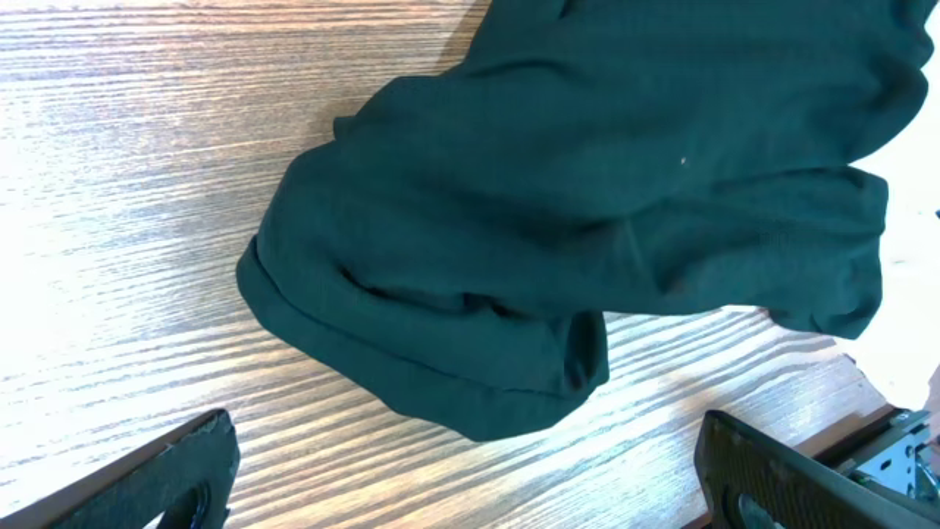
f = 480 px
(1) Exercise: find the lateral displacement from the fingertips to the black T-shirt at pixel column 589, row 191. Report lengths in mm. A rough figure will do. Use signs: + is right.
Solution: +59
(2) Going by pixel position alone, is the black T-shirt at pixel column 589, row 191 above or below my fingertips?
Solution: above
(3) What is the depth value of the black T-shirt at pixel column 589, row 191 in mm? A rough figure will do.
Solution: 235
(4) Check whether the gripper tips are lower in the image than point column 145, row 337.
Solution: yes
